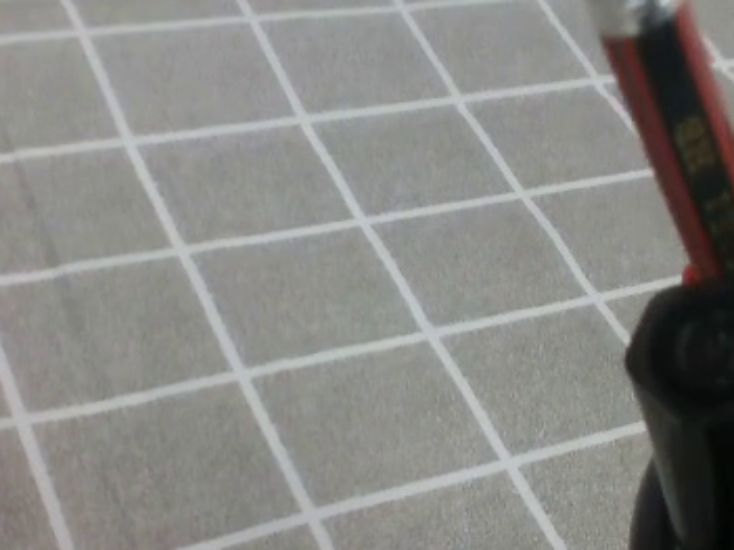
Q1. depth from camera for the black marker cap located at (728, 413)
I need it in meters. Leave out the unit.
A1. 0.105

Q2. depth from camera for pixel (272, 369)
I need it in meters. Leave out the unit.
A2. 0.286

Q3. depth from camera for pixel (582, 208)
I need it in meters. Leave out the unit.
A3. 0.347

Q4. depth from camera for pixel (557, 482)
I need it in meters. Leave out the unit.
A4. 0.278

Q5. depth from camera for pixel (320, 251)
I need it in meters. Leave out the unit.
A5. 0.316

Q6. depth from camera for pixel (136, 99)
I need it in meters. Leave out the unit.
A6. 0.344

